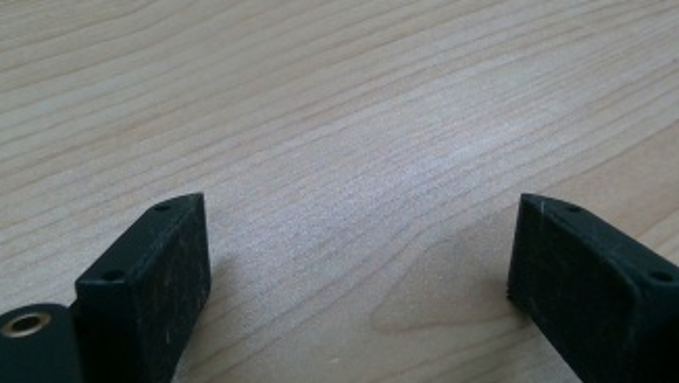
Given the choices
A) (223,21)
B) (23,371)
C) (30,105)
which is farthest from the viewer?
(223,21)

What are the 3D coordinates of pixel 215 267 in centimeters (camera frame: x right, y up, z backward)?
(-3.0, -1.9, -10.8)

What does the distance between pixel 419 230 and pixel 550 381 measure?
1.71 inches

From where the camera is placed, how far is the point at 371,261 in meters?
0.11

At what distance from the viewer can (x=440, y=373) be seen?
98 mm

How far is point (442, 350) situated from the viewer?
0.10 meters

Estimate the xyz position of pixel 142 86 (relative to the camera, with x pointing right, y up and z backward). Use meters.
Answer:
(-0.060, 0.032, -0.135)

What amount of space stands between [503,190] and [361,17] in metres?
0.07

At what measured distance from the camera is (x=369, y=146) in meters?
0.13

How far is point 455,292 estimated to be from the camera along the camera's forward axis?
108mm

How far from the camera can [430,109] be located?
135 mm

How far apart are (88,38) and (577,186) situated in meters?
0.15

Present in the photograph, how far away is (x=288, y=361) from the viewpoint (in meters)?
0.10

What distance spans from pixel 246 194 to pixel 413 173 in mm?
45

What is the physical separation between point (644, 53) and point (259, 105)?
12.4 cm

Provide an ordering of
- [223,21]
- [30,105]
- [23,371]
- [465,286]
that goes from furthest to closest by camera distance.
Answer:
[223,21] → [30,105] → [465,286] → [23,371]

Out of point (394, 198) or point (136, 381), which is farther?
point (394, 198)

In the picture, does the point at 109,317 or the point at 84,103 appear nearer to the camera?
the point at 109,317

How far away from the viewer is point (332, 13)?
154 millimetres

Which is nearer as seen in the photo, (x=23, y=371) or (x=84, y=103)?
(x=23, y=371)

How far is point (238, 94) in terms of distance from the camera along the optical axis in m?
0.14

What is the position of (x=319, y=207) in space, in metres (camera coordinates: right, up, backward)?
(-0.005, -0.004, -0.117)
